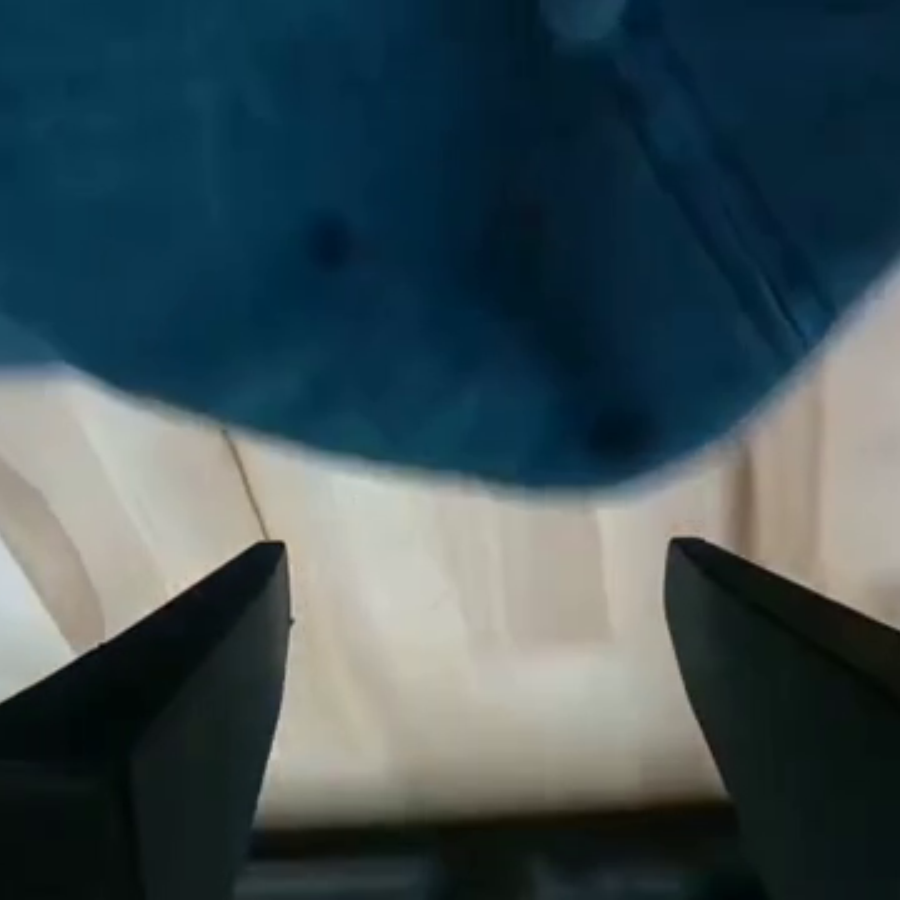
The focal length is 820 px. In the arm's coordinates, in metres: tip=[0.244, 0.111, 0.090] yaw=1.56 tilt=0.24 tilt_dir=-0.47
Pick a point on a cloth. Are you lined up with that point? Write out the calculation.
Cloth: at (461, 236)
Going straight down, the gripper lands at: (508, 345)
Gap right in the image: about -0.011 m
Gap up in the image: about 0.022 m
Image right, in the arm's axes = (cos(yaw), sin(yaw)) = (cos(1.56), sin(1.56)) = (0.011, 1.000)
Image up, in the arm's axes = (-sin(yaw), cos(yaw)) = (-1.000, 0.011)
Move = gap right * image right + gap up * image up = -0.011 * (0.011, 1.000) + 0.022 * (-1.000, 0.011) = (-0.022, -0.011) m
Goal = tip + move = (0.244, 0.111) + (-0.022, -0.011) = (0.222, 0.100) m
Distance to move = sqrt((-0.022)^2 + (-0.011)^2) = 0.025 m
Lined up (within 0.02 m)? 0.025 >= 0.02, so no
